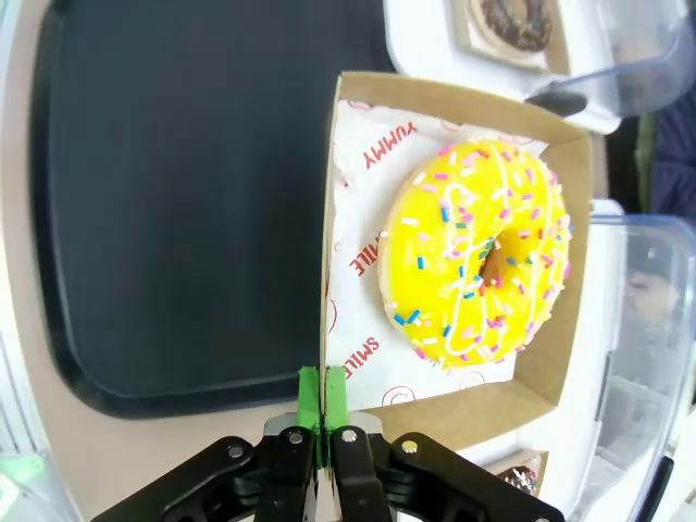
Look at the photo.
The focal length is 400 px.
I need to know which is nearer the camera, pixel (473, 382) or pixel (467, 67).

pixel (473, 382)

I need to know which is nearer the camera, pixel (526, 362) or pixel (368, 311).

pixel (368, 311)

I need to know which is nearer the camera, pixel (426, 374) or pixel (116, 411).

pixel (426, 374)

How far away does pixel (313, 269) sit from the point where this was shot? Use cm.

23.8cm

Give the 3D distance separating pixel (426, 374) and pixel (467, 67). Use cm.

20.7cm

